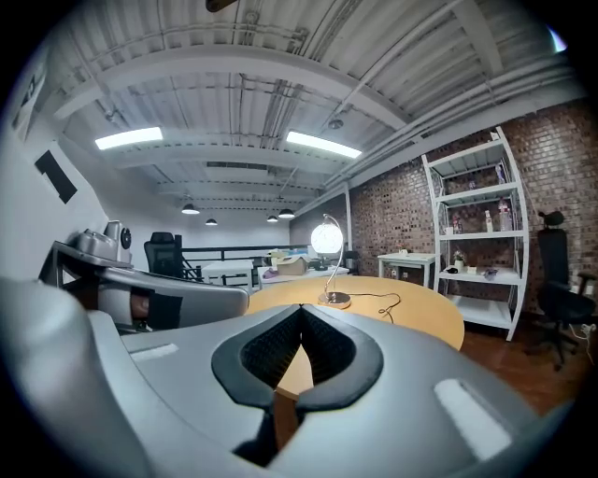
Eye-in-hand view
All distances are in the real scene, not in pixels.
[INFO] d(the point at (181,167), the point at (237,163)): 5.7 ft.
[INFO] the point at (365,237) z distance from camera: 10.0 ft.
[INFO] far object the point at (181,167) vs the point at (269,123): The point at (181,167).
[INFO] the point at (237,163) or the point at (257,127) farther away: The point at (237,163).
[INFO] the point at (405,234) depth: 7.1 ft.
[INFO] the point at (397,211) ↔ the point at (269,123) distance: 8.9 ft.
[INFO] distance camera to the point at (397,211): 7.5 ft.
